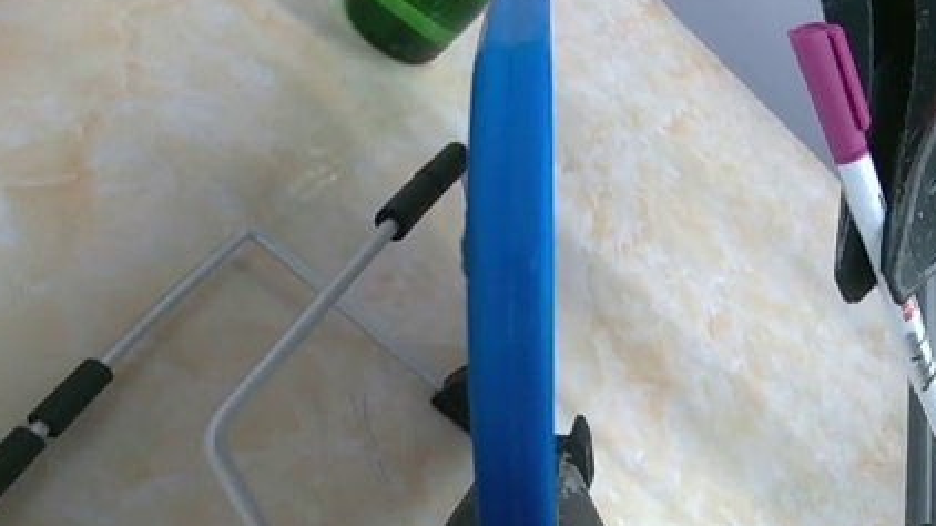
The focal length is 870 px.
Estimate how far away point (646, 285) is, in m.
0.498
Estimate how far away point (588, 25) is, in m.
0.617
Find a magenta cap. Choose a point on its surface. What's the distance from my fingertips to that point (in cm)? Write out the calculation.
Where the fingertips would meet: at (522, 488), depth: about 14.9 cm
Magenta cap: at (819, 43), depth: about 25.2 cm
Forward = object depth - fingertip depth = 25.2 - 14.9 = 10.3 cm
Right of the fingertips: about 8.8 cm
Down from the fingertips: about -11.7 cm
Total distance = sqrt(forward^2 + right^2 + down^2) = sqrt(10.3^2 + 8.8^2 + (-11.7)^2) = 17.9 cm
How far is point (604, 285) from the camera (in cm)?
47.3
